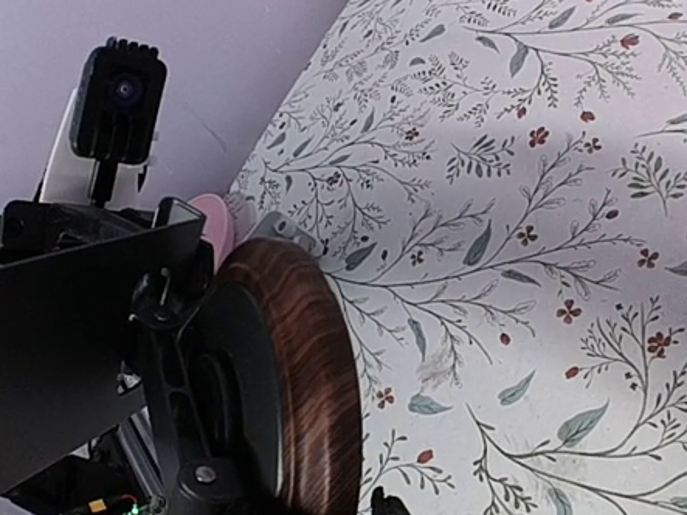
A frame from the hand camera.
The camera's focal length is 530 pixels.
- depth reading for the spot at pixel 270,449: 9.0 cm
- lens-to-spot at pixel 469,248 distance: 35.3 cm
- straight-line distance the spot at pixel 625,501 to the spot at pixel 276,140: 52.8 cm
- which nearer the spot at pixel 625,501 vs the spot at pixel 405,244: the spot at pixel 625,501
- range to the spot at pixel 276,140: 61.9 cm
- estimated 3D distance, the spot at pixel 332,185 to the spot at pixel 270,449: 42.0 cm
